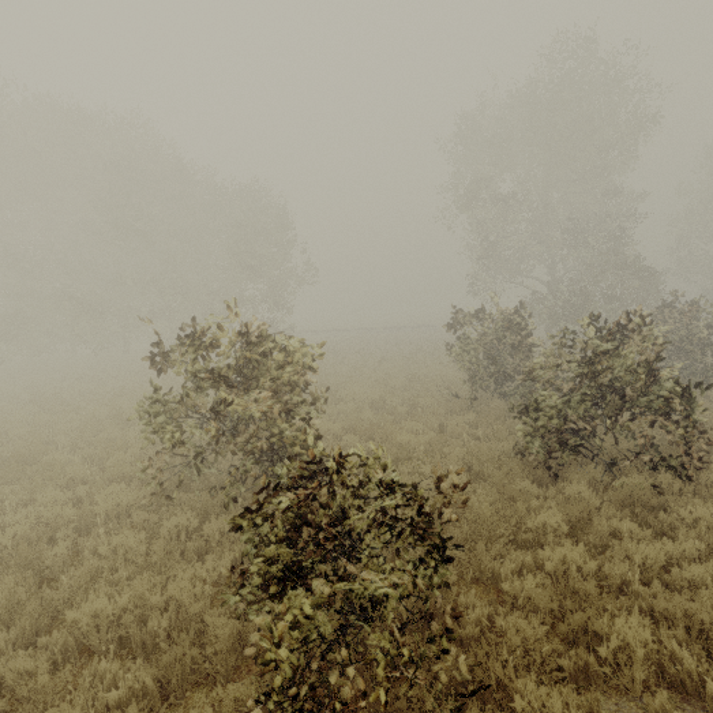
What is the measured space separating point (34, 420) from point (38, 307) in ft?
54.0

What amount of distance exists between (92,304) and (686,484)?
93.2 feet

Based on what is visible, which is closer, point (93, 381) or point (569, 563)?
point (569, 563)

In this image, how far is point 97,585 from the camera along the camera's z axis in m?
5.57

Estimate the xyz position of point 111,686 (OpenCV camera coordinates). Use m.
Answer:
(-2.43, 3.24, 4.48)

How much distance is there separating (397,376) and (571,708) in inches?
630

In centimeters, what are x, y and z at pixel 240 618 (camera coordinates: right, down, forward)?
(-128, 283, 493)

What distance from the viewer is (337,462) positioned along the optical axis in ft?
11.6

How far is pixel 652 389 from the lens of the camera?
810cm

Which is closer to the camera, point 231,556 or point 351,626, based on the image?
point 351,626

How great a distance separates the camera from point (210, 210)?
29.5 metres

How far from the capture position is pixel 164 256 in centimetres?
2832

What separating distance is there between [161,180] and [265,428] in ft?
83.9

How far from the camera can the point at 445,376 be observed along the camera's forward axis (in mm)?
18496

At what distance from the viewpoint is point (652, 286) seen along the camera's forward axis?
28.5 meters

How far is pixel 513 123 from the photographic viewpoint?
24.8 meters

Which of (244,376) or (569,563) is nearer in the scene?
(569,563)

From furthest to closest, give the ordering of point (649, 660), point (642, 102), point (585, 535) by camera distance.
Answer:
point (642, 102), point (585, 535), point (649, 660)

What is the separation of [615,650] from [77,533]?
766 centimetres

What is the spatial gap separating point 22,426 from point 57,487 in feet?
19.4

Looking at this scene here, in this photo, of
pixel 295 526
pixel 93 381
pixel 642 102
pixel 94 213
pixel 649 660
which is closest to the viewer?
pixel 295 526

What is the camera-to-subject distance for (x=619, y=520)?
7.35 m
